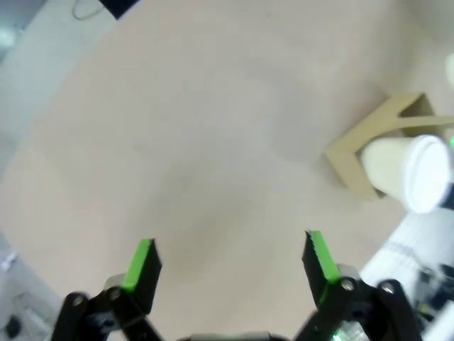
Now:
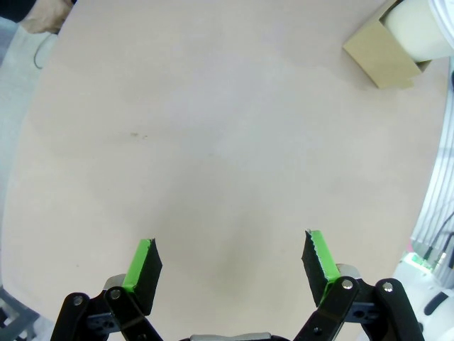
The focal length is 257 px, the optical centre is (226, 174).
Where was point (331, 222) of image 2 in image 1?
[262, 272]
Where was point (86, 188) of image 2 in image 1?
[89, 172]
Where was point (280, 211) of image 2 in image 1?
[225, 248]
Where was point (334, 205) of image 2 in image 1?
[269, 260]
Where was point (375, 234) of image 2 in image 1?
[296, 295]
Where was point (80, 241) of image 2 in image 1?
[69, 208]
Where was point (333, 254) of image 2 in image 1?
[254, 296]
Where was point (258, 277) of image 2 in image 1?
[190, 288]
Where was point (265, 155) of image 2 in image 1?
[230, 204]
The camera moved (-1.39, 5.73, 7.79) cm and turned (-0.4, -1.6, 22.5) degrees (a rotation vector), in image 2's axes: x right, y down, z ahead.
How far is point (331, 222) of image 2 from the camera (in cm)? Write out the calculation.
Same point in image 1: (262, 272)
Lens distortion: too large to triangulate
Estimated depth: about 32.1 cm
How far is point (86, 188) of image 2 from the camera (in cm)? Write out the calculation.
Same point in image 1: (89, 172)
Lens distortion: too large to triangulate
Estimated depth: about 29.3 cm
